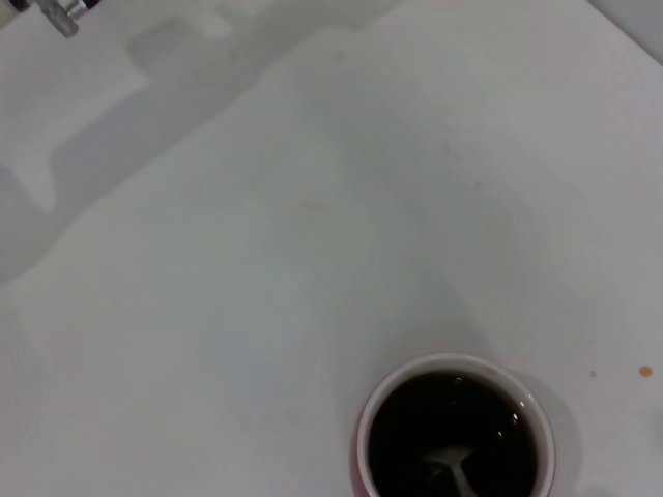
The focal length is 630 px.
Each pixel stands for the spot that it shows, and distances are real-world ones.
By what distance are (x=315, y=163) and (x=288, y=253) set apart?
67 mm

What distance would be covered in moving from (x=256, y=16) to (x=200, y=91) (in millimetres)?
78

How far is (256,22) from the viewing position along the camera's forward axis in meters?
0.474

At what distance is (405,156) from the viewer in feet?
1.359

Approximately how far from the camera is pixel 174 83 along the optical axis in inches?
17.96

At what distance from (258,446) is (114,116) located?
255 mm

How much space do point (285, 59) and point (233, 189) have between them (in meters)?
0.111

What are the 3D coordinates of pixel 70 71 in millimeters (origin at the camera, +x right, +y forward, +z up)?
(-198, 469, 132)

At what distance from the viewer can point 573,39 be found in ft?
1.449

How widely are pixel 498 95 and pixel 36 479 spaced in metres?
0.368

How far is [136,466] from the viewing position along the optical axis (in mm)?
346

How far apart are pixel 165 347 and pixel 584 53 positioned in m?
0.340

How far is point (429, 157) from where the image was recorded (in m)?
0.412

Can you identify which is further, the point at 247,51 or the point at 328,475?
the point at 247,51

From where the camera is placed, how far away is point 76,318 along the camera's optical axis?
0.386 metres

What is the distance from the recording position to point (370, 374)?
1.168 feet

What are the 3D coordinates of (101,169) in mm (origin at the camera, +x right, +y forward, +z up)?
(-162, 431, 55)

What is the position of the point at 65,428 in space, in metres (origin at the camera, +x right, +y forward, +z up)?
(-0.154, 0.359, -0.101)

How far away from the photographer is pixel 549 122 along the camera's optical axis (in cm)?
41.5
